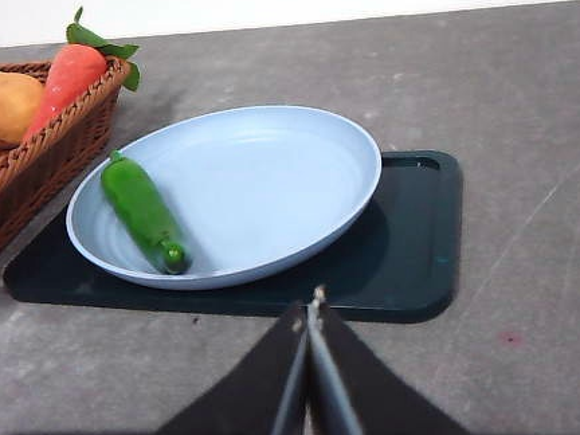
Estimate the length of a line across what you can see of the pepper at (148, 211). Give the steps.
Real size: about 2.7 cm
Endpoints: (125, 225), (164, 202)
Apparent size = sqrt((164 - 125)^2 + (225 - 202)^2) = 45 px
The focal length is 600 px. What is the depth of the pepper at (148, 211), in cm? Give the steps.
Depth = focal length * real size / apparent size = 600 * 2.7 / 45 = 36.0 cm
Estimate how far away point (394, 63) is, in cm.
59.7
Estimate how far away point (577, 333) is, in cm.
28.0
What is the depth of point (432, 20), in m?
0.690
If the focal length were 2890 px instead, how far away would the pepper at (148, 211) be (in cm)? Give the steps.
Depth = focal length * real size / apparent size = 2890 * 2.7 / 45 = 173.4 cm
